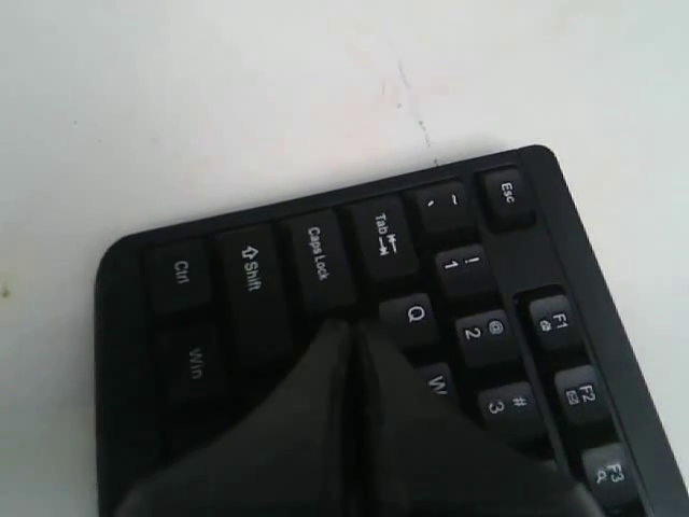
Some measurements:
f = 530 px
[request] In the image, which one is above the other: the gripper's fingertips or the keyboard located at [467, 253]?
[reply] the keyboard located at [467, 253]
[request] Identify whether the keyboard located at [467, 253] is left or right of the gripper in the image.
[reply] right
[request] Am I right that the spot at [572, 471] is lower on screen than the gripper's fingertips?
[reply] yes
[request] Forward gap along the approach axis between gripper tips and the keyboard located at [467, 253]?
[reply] 1.4 inches
